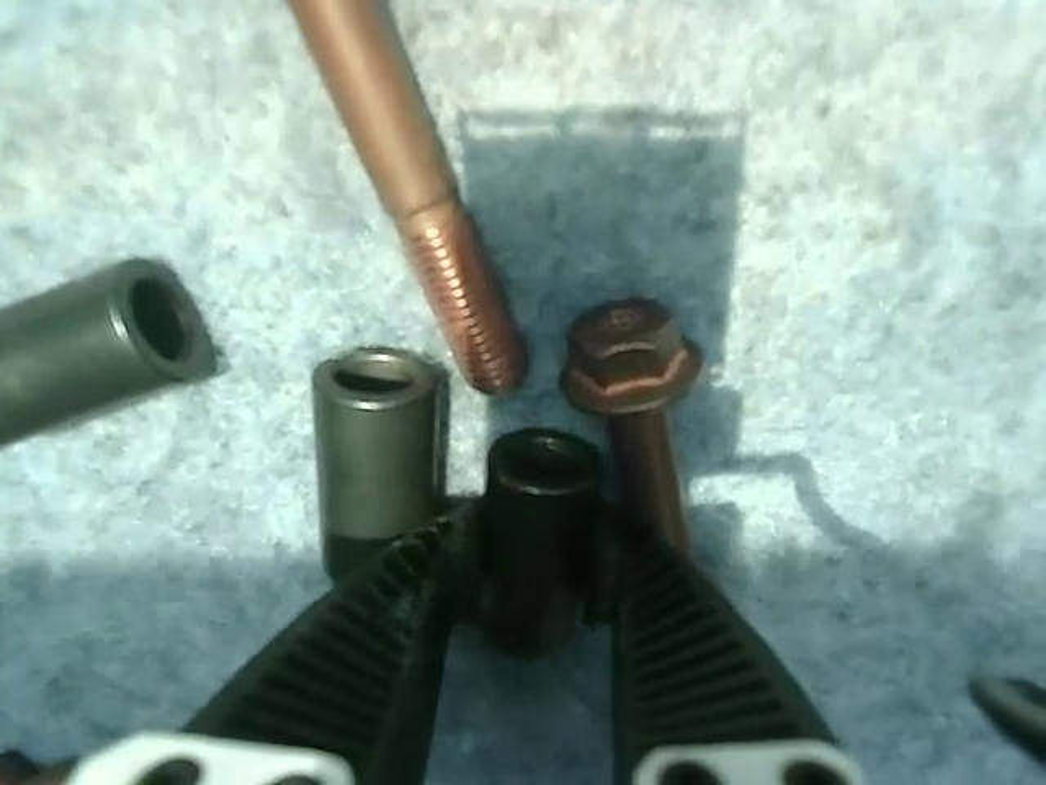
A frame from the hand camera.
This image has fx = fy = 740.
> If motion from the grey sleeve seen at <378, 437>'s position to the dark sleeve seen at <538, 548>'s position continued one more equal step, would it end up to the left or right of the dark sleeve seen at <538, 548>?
right
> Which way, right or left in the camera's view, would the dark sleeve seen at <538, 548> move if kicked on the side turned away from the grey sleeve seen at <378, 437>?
left
